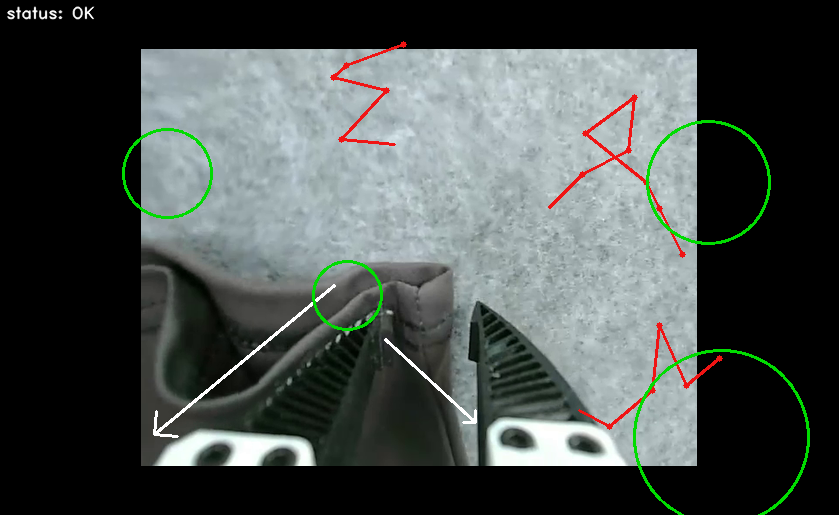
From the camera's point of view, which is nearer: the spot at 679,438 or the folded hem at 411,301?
folded hem at 411,301

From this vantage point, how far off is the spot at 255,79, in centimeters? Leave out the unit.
10.1

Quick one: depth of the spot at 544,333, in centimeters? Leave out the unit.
14.0

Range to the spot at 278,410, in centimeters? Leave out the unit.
8.4

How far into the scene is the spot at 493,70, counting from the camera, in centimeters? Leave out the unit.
11.8

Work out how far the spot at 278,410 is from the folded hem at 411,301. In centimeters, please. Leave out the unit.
4.8

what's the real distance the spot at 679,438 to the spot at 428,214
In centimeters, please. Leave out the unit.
15.4

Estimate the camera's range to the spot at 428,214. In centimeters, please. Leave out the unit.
12.0

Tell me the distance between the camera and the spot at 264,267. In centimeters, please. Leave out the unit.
10.9

